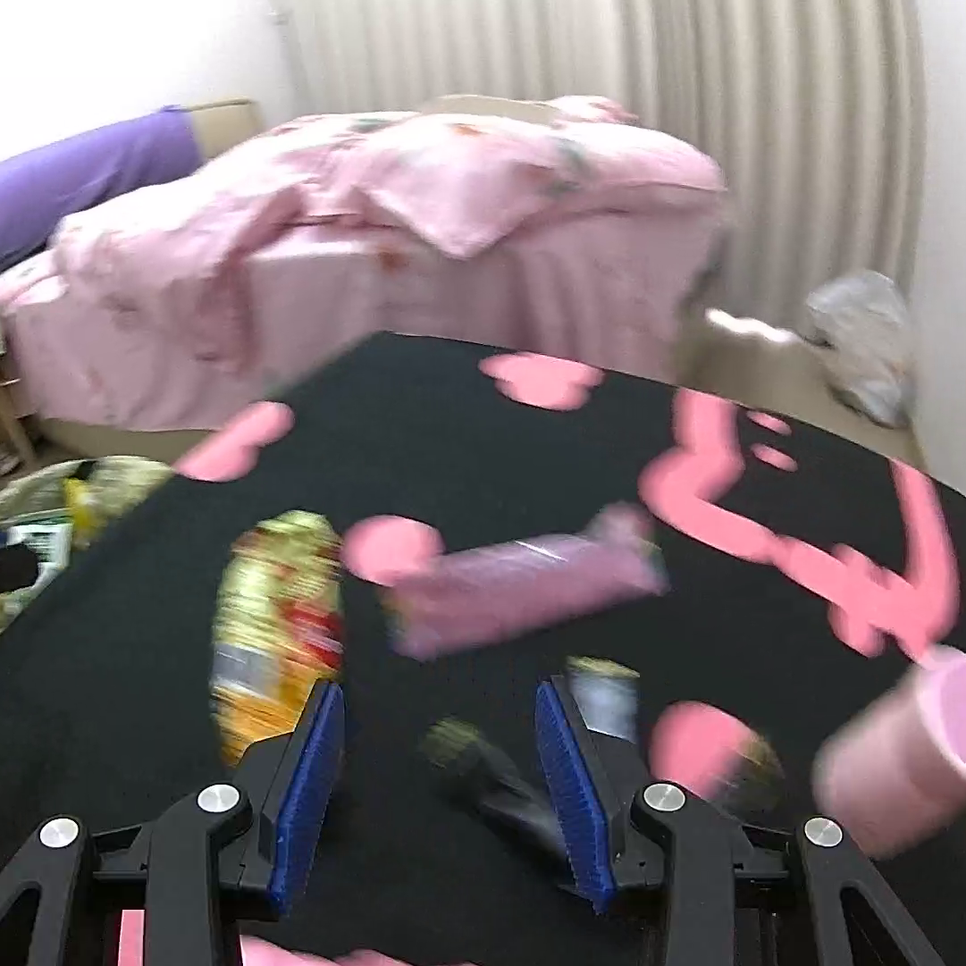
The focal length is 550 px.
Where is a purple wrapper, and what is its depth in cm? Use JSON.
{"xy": [473, 598], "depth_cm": 21.8}
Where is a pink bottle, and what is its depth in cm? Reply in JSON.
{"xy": [885, 788], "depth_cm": 12.5}
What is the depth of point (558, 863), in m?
0.151
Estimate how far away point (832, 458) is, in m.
0.300
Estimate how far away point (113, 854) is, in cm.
6.5
